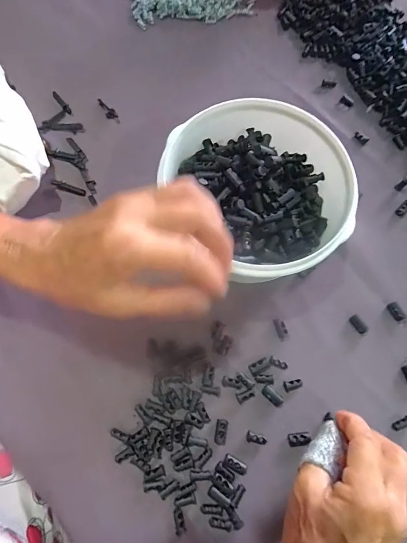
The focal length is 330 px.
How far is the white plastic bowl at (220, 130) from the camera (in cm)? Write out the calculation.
Edges: (204, 109), (320, 262)
Actual span: about 18.0 cm
Span in pixels = sqrt((320 - 204)^2 + (262 - 109)^2) = 192 px
Depth = focal length * actual span / span in pixels = 330 * 18.0 / 192 = 30.9 cm
